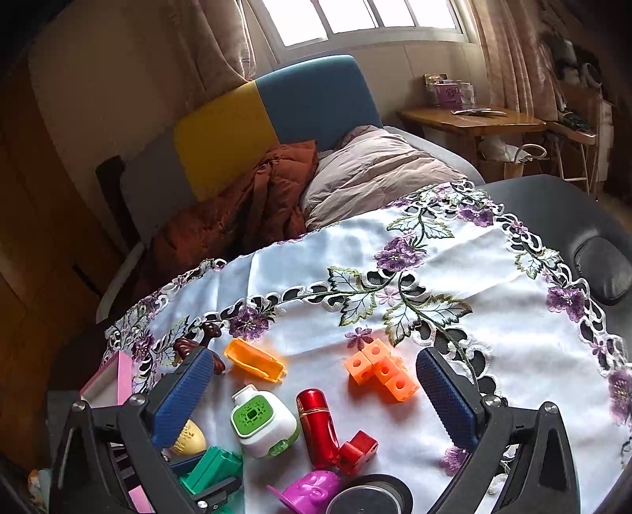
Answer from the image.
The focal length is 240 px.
Checking: how far is the spot at pixel (418,173) from my camera right now, in cm?
42.9 centimeters
does the camera sit more than 37 centimeters from the spot at pixel (202,447)
no
From this vantage point, how far off is the spot at pixel (202,115), in cm?
69.5 centimeters
